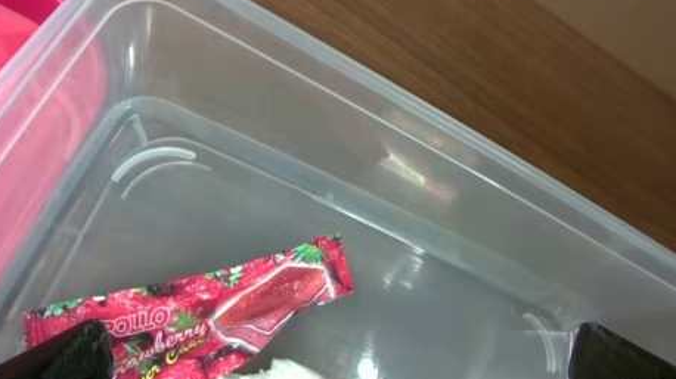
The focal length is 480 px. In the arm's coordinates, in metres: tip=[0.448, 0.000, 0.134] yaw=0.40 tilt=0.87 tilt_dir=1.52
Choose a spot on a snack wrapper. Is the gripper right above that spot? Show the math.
Snack wrapper: at (213, 307)
Where the gripper would land: (212, 336)
Error right in the picture ≈ 0.001 m
Error up in the picture ≈ 0.012 m
Picture right, in the arm's axes = (cos(yaw), sin(yaw)) = (cos(0.40), sin(0.40)) = (0.921, 0.389)
Picture up, in the arm's axes = (-sin(yaw), cos(yaw)) = (-0.389, 0.921)
Move = error right × picture right + error up × picture up = 0.001 × (0.921, 0.389) + 0.012 × (-0.389, 0.921) = (-0.004, 0.011) m
Target = tip + move = (0.448, 0.000) + (-0.004, 0.011) = (0.444, 0.011) m
Length of the move = √((-0.004)² + 0.011²) = 0.012 m
Lined up (within 0.02 m)? 0.012 < 0.02, so yes
